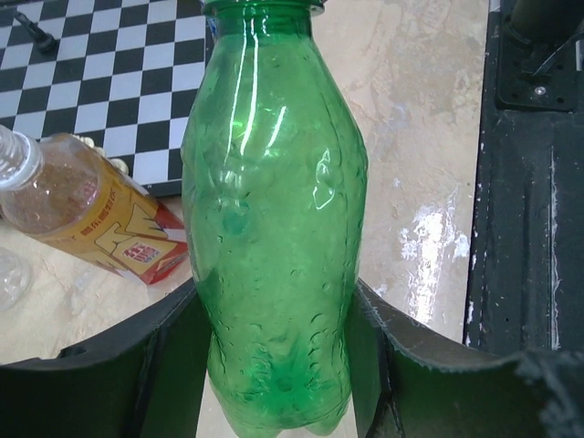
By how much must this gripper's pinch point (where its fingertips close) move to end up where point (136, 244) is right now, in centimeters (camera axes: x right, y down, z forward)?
(-10.7, -0.9, 10.5)

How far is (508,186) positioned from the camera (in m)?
0.319

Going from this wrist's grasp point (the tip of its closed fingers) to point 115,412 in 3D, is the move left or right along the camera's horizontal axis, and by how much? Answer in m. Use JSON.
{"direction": "left", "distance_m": 0.025}

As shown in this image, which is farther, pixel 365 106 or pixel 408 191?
pixel 365 106

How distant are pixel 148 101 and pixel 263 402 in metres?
0.355

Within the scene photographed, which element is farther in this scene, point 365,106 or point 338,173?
point 365,106

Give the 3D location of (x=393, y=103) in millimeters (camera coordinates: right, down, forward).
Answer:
(99, -123, 367)

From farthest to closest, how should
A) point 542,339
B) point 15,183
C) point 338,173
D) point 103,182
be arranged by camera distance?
1. point 542,339
2. point 103,182
3. point 15,183
4. point 338,173

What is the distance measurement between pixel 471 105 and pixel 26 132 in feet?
1.537

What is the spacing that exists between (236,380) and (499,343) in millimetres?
248

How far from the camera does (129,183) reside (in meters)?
0.243

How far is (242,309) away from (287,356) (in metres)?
0.020

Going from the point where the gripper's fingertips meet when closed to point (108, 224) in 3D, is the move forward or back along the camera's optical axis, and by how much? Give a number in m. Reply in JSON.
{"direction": "forward", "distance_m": 0.070}

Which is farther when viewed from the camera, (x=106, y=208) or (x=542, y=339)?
(x=542, y=339)

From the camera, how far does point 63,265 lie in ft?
1.125

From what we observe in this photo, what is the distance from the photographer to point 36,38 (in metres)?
0.409

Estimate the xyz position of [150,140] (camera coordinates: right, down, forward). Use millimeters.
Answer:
(-149, -83, 357)

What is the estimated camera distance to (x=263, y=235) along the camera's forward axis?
8.8 centimetres

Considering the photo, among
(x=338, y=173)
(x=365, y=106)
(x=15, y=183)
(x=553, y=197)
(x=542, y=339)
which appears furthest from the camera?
(x=365, y=106)

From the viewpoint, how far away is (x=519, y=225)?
306 mm

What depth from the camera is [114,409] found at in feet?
0.207

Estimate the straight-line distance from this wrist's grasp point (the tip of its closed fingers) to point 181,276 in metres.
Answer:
0.206

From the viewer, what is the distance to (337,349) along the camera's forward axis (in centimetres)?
11.1

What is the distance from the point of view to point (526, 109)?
1.123 feet

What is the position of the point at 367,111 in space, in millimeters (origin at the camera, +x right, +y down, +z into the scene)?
(72, -114, 367)

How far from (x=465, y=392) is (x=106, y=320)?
343mm

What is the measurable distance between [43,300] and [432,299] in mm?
355
